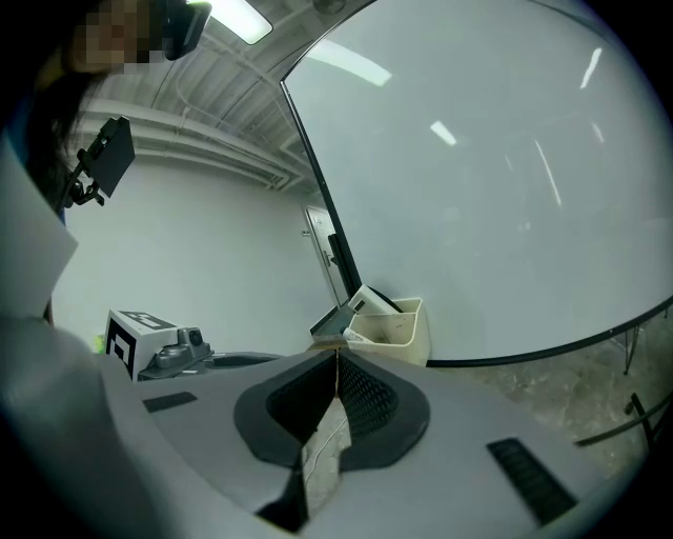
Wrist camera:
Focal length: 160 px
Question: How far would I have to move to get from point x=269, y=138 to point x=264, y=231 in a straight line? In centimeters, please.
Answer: 117.7 centimeters.

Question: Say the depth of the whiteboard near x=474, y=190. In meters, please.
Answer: 0.167 meters.

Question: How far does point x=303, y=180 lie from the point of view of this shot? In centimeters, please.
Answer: 261.4 centimeters.

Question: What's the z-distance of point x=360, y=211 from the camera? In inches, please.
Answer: 11.4 inches.

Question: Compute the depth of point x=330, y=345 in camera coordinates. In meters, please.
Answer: 1.807 meters.

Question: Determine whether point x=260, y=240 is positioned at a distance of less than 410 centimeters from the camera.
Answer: Yes.

